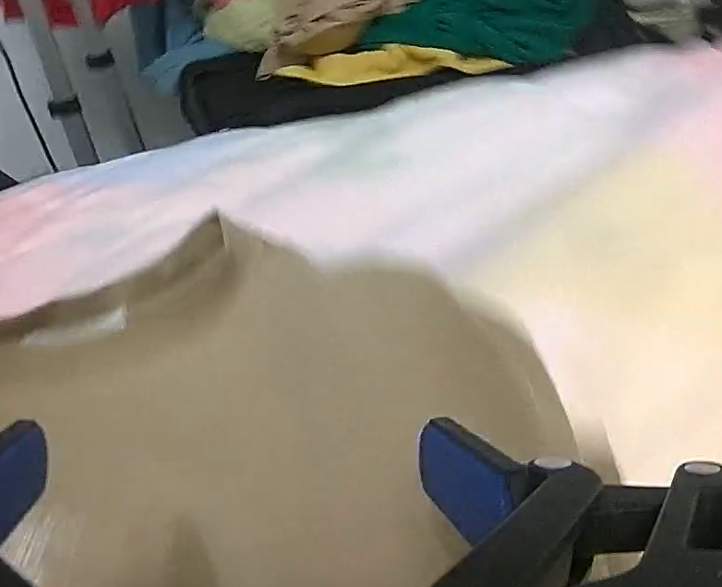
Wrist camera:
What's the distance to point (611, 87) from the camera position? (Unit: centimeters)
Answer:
43.2 cm
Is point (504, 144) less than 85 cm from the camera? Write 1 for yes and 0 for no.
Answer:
1
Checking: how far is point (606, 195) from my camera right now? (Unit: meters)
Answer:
0.337 m
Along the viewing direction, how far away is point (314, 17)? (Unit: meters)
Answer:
1.044 m
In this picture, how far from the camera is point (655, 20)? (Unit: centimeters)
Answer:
95.6 cm
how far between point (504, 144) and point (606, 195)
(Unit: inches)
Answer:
3.2 in
